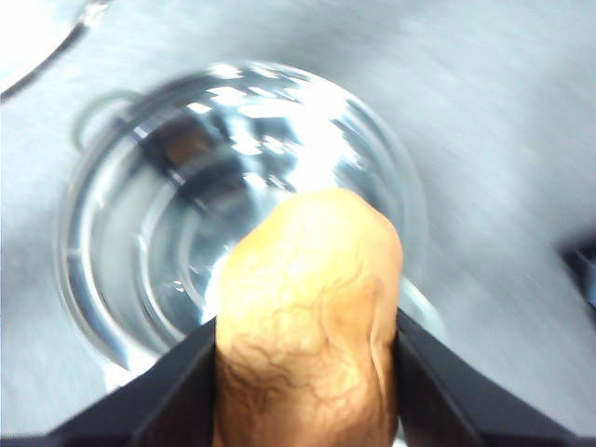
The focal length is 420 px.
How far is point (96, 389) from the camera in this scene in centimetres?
38.1

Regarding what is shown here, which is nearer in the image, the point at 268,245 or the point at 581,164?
the point at 268,245

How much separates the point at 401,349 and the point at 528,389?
0.338m

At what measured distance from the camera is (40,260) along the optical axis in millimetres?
416

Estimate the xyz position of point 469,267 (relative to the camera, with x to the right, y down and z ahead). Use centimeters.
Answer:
(15.5, 4.3, 40.1)

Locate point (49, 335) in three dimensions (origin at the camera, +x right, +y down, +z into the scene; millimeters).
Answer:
(-240, 106, 396)

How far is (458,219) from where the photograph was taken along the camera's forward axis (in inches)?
16.35

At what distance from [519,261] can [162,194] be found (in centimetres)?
33.9

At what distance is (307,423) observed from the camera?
0.087 m

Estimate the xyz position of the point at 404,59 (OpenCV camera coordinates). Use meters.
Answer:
(0.110, -0.182, 0.471)

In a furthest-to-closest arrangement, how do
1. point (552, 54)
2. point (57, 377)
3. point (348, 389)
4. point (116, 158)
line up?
point (552, 54) > point (57, 377) > point (116, 158) > point (348, 389)

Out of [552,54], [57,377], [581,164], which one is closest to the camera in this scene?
[57,377]

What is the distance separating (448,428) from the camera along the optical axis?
7.8cm

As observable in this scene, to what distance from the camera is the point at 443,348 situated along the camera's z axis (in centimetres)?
9.9

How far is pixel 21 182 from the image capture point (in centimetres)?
44.0

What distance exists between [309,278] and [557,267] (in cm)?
38.8

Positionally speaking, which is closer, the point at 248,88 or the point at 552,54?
the point at 248,88

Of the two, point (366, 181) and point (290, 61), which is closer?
point (366, 181)

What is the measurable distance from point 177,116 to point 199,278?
5.51 inches

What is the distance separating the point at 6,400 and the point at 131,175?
9.35 inches

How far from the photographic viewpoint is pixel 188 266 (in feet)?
1.243

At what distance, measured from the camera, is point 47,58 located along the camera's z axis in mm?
483

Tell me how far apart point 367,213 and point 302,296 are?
0.087 ft
